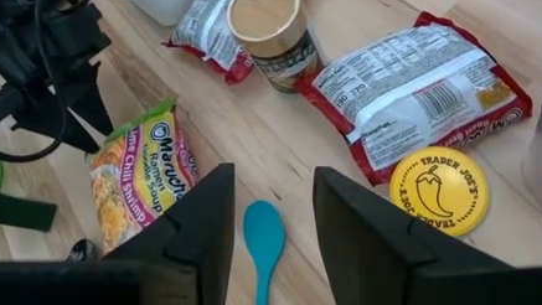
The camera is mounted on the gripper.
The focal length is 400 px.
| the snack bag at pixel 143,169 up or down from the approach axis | down |
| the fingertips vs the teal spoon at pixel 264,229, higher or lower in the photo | higher |
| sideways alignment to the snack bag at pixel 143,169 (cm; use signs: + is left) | +9.9 |
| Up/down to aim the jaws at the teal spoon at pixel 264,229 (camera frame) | down |
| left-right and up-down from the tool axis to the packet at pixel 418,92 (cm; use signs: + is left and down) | [-12.0, +3.2] |
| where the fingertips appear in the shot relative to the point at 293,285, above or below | above |
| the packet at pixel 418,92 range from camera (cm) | 29.4 |
